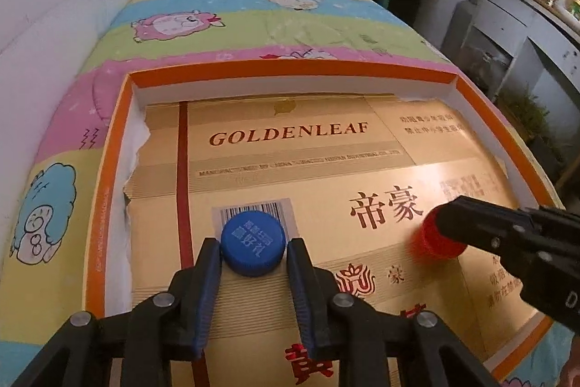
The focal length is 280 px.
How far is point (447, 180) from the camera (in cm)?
16.3
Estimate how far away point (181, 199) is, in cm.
14.4
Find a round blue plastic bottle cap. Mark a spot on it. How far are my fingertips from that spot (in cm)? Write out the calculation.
Where the fingertips would meet: pixel (255, 246), depth ≈ 13.1 cm
Round blue plastic bottle cap: pixel (253, 239), depth ≈ 11.8 cm
Forward = object depth − fingertip depth = 11.8 − 13.1 = -1.3 cm
Right of the fingertips ≈ -0.1 cm
Down from the fingertips ≈ -0.7 cm
Straight-line distance = √(forward² + right² + down²) = √((-1.3)² + (-0.1)² + (-0.7)²) = 1.5 cm
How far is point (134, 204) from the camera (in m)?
0.139
